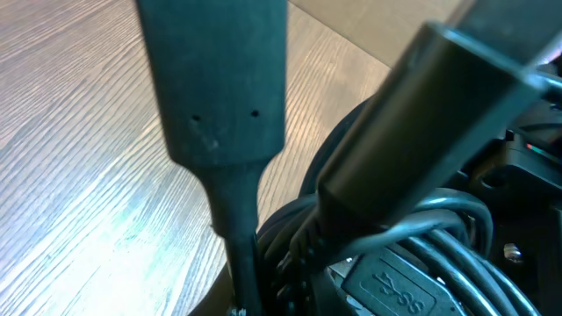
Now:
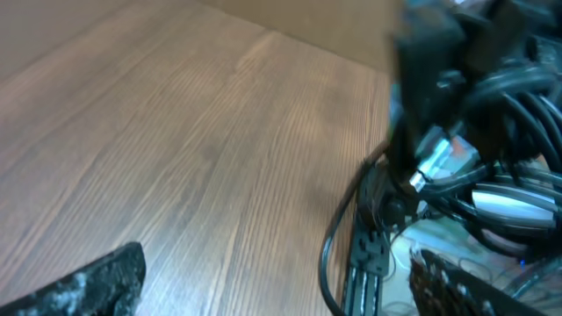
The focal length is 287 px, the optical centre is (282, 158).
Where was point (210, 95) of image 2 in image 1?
hidden
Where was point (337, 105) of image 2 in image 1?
[341, 105]
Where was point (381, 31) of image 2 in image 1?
[408, 24]
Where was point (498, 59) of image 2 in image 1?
moved
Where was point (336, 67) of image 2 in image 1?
[347, 56]
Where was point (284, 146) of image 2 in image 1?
hidden
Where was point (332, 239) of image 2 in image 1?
hidden
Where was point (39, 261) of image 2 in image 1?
out of view
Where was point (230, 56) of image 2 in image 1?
hidden
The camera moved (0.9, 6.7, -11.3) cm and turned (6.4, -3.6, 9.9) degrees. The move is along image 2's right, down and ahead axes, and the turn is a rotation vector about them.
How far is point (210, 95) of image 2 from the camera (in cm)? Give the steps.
Same point in image 1: hidden, so can't triangulate
Depth: about 66.5 cm
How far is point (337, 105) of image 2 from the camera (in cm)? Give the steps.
Same point in image 1: (341, 105)
Lens distortion: small
Corrected for the turn = (341, 105) rotated by (-6.4, 3.6, -9.9) degrees = (352, 126)
Shift in y = 126 - 105 = 21 px
Pixels from centre = 126 - 158 = -32 px
Depth = (focal length * move down - pixels from centre * move ahead) / shift = (287 * 6.7 - (-32) * (-11.3)) / 21 = (1922.9 - 361.6) / 21 = 1561.3 / 21 = 74.3 cm
